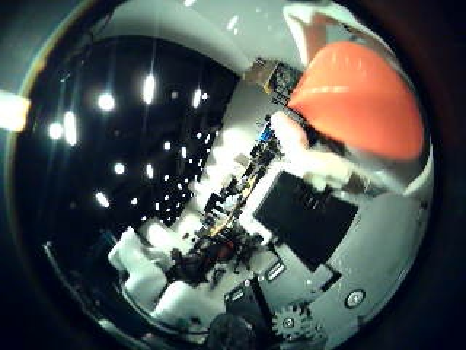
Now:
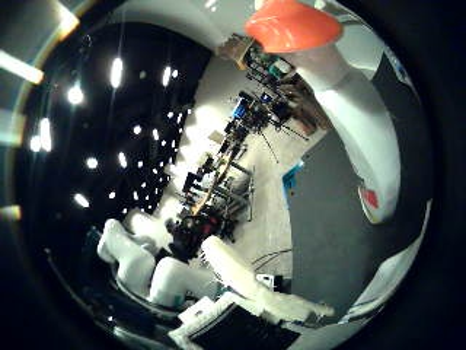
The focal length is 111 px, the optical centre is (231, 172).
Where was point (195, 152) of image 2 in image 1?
[220, 172]
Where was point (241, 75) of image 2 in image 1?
[266, 99]
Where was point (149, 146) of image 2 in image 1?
[177, 162]
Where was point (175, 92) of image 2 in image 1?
[204, 115]
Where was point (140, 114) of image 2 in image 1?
[171, 131]
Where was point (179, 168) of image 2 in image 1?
[203, 186]
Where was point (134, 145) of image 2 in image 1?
[163, 158]
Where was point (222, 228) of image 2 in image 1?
[238, 253]
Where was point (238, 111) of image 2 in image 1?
[264, 135]
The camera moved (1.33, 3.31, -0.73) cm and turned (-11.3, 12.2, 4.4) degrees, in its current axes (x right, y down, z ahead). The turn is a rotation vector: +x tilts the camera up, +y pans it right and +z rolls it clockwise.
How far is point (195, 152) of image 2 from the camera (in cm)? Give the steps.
Match in image 1: (220, 172)
Lens distortion: small
With the camera's turn undone = (220, 172) rotated by (11.3, -12.2, -4.4) degrees = (194, 151)
Shift in x = 194 - 195 = -1 px, too small to triangulate
Depth ≈ 679.3 cm
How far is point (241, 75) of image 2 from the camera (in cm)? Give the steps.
Match in image 1: (266, 99)
Lens distortion: too large to triangulate
Depth ≈ 402.9 cm
